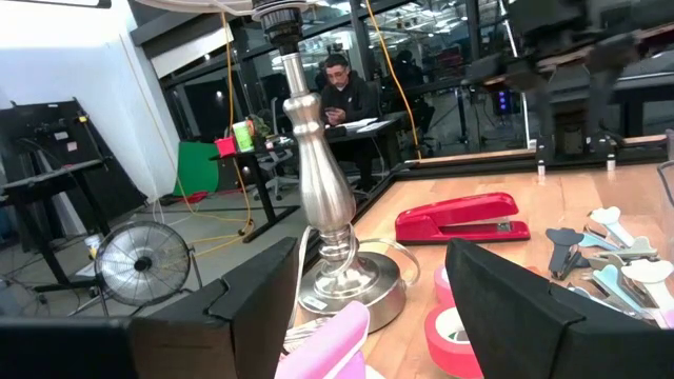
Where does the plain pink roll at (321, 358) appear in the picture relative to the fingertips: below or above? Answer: Below
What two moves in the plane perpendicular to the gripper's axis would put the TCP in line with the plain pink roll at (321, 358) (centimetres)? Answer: Left by 2.4cm and down by 13.8cm
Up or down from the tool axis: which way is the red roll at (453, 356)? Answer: Down
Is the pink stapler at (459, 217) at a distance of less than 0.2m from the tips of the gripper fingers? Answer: No
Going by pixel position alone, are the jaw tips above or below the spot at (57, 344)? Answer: Above
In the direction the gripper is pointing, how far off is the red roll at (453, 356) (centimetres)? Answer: 11.0cm
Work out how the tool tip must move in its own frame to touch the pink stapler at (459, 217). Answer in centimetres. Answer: Right by 15.5cm, down by 13.8cm and forward by 33.9cm
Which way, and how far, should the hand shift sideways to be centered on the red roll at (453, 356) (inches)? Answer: Right by 3.1in
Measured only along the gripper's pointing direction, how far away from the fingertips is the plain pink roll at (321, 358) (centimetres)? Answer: 9.1cm
